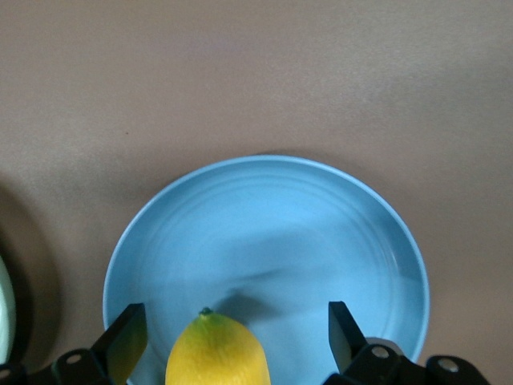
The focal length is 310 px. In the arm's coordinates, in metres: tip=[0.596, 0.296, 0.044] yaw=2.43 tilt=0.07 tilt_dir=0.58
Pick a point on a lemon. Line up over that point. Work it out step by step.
Lemon: pixel (217, 353)
Where the gripper would land: (242, 273)
Error right in the image: about -0.012 m
Error up in the image: about -0.026 m
Image right, in the arm's axes = (cos(yaw), sin(yaw)) = (cos(2.43), sin(2.43)) = (-0.757, 0.653)
Image up, in the arm's axes = (-sin(yaw), cos(yaw)) = (-0.653, -0.757)
Move = error right * image right + error up * image up = -0.012 * (-0.757, 0.653) + (-0.026) * (-0.653, -0.757) = (0.026, 0.012) m
Target = tip + move = (0.596, 0.296) + (0.026, 0.012) = (0.622, 0.308) m
Distance to move = sqrt(0.026^2 + 0.012^2) = 0.029 m
Already lined up (within 0.02 m)? 0.029 >= 0.02, so no
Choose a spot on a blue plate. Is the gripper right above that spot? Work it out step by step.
Blue plate: pixel (321, 233)
Where the gripper would land: (242, 273)
Error right in the image: about 0.051 m
Error up in the image: about 0.027 m
Image right, in the arm's axes = (cos(yaw), sin(yaw)) = (cos(2.43), sin(2.43)) = (-0.757, 0.653)
Image up, in the arm's axes = (-sin(yaw), cos(yaw)) = (-0.653, -0.757)
Move = error right * image right + error up * image up = 0.051 * (-0.757, 0.653) + 0.027 * (-0.653, -0.757) = (-0.056, 0.013) m
Target = tip + move = (0.596, 0.296) + (-0.056, 0.013) = (0.540, 0.309) m
Distance to move = sqrt((-0.056)^2 + 0.013^2) = 0.057 m
Lined up (within 0.02 m)? 0.057 >= 0.02, so no
